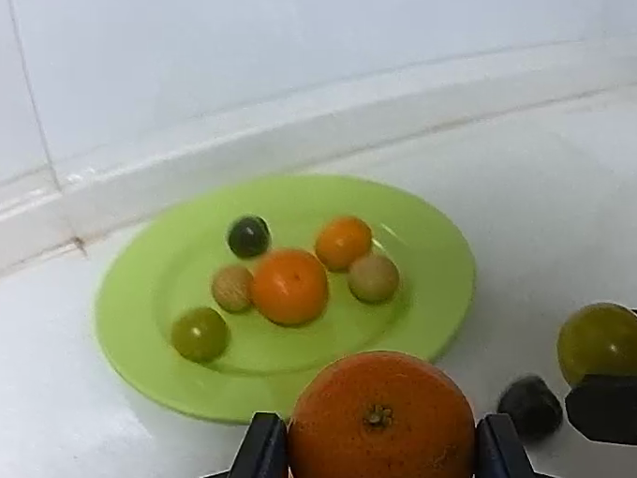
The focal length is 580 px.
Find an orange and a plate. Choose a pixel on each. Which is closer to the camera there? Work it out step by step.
Orange: pixel (378, 430), depth ≈ 10.6 cm
Plate: pixel (160, 277), depth ≈ 33.1 cm
Comparison: 10.6 < 33.1
Closer: orange
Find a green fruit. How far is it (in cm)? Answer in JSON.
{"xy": [602, 337], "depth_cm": 14.5}
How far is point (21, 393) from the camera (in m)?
0.273
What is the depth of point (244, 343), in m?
0.294
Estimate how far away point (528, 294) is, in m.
0.328
